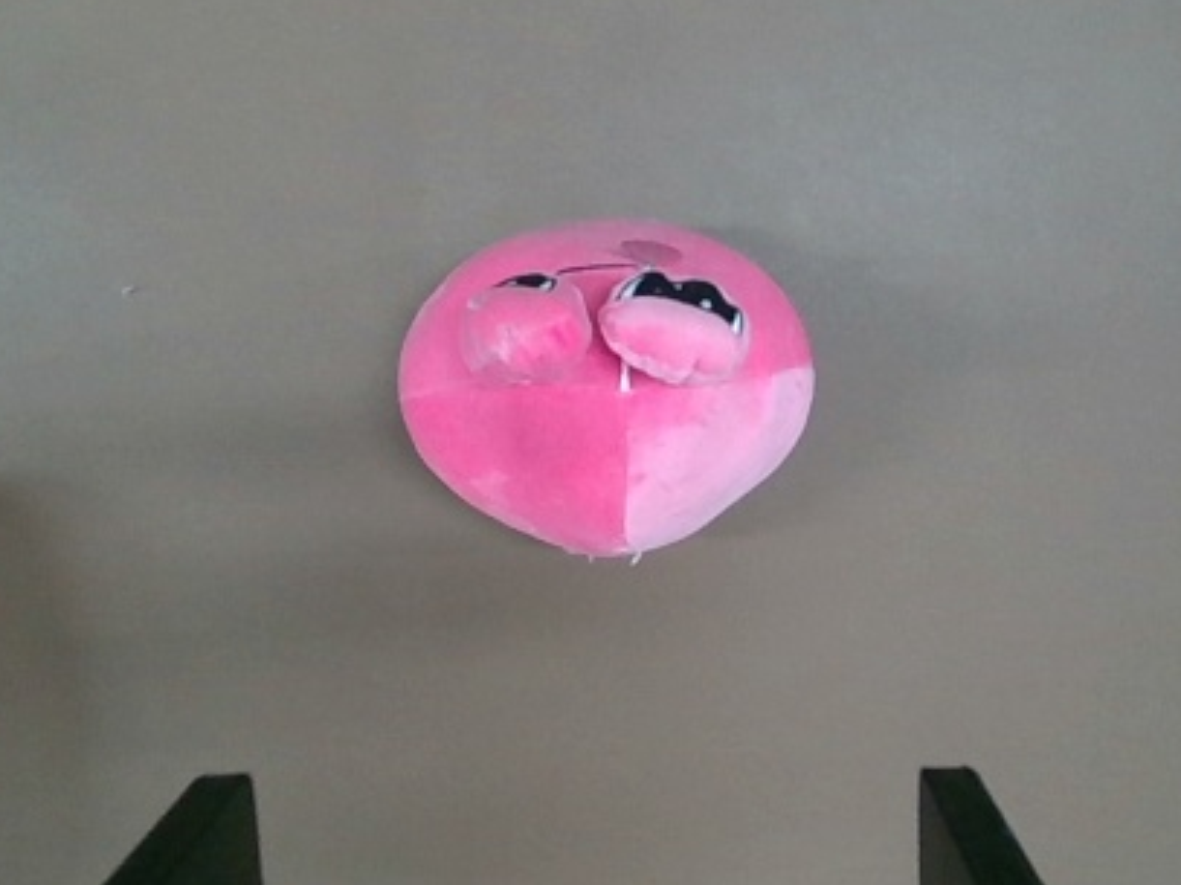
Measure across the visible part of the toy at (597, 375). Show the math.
Real size ≈ 17.4 cm
Edge pixels: (434, 294), (777, 465)
Size in pixels = √((777 - 434)² + (465 - 294)²) = 383 px
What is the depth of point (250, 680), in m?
0.613
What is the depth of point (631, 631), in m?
0.607
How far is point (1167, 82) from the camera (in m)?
0.574
